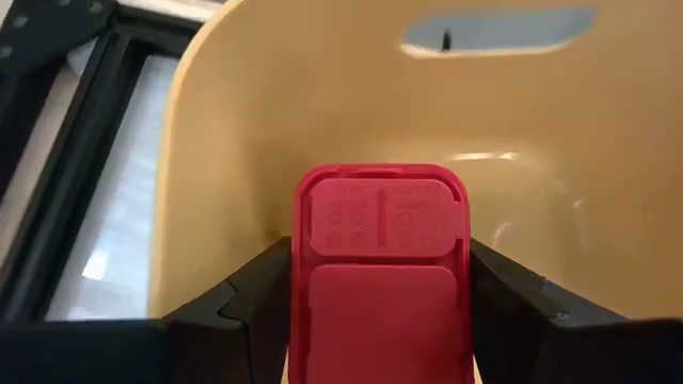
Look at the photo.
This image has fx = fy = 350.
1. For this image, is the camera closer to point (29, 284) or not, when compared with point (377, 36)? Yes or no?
no
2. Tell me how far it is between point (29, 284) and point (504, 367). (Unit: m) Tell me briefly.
Around 0.225 m.
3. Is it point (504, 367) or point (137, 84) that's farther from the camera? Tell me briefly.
It's point (137, 84).
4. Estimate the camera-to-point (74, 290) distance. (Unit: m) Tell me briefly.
Maybe 0.194 m.
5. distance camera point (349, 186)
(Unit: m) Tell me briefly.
It's about 0.091 m away.
